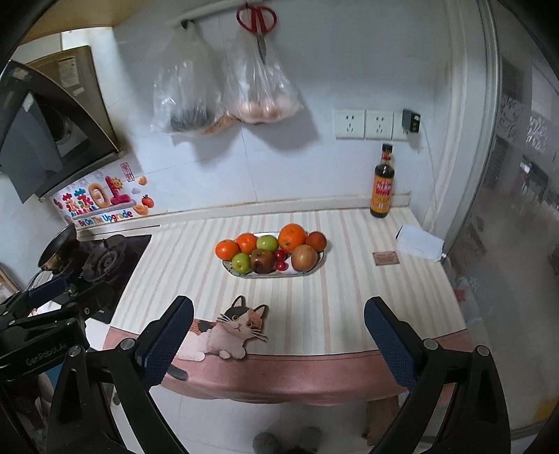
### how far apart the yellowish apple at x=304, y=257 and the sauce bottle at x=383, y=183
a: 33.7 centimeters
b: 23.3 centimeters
a

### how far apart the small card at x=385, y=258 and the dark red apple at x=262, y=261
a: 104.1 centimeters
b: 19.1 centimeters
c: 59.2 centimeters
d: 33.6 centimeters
d

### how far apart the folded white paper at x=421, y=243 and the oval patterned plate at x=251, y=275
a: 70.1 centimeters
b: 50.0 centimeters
b

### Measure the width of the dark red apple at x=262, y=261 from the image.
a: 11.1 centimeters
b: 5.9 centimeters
b

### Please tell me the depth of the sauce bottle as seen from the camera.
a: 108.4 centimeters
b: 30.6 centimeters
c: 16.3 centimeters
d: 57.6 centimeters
d

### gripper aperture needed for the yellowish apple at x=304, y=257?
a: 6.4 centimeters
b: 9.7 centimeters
a

